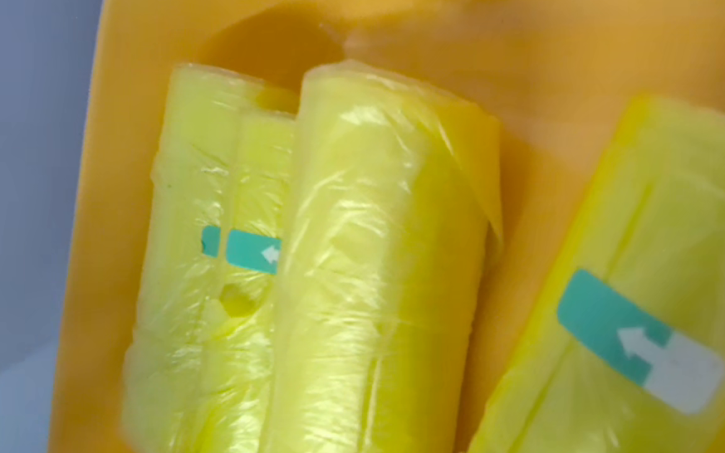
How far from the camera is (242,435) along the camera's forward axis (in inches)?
6.98

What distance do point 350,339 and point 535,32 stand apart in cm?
9.9

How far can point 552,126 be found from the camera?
156 millimetres

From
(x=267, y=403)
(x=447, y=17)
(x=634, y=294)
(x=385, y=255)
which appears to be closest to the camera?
(x=634, y=294)

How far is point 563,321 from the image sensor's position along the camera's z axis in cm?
8.7

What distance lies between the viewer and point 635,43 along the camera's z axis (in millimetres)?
139

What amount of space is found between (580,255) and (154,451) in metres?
0.177

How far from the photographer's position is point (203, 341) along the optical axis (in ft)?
0.641

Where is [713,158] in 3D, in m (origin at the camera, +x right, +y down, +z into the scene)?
(0.050, -0.009, 0.073)

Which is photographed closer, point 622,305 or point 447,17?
point 622,305

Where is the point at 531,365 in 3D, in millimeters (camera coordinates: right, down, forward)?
(30, 22, 92)

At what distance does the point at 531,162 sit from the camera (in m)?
0.161

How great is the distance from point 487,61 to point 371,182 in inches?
2.70

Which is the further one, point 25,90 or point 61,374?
point 25,90

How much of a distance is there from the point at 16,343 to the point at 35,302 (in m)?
0.036

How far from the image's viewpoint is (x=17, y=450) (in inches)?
21.68

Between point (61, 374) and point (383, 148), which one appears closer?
point (383, 148)

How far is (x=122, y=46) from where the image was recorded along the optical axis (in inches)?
9.61

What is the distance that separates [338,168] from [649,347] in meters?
0.085

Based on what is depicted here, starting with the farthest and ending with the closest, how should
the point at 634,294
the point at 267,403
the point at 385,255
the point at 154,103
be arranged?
the point at 154,103
the point at 267,403
the point at 385,255
the point at 634,294

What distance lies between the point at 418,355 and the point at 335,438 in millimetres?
28

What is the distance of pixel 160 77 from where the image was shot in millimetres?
248

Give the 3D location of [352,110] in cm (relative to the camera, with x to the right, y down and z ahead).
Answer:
(-0.1, -2.5, 13.9)
